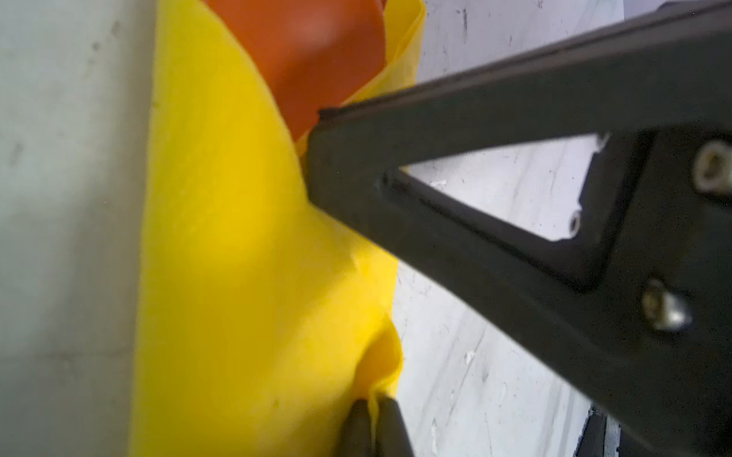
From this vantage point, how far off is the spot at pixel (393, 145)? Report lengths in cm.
6.7 cm.
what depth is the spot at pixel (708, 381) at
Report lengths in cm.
5.7 cm.
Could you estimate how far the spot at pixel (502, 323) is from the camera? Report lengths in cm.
7.2 cm.
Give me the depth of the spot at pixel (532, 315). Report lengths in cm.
6.9 cm.
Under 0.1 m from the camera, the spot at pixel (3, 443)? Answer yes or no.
Yes.
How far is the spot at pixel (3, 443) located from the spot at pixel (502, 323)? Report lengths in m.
0.079 m.
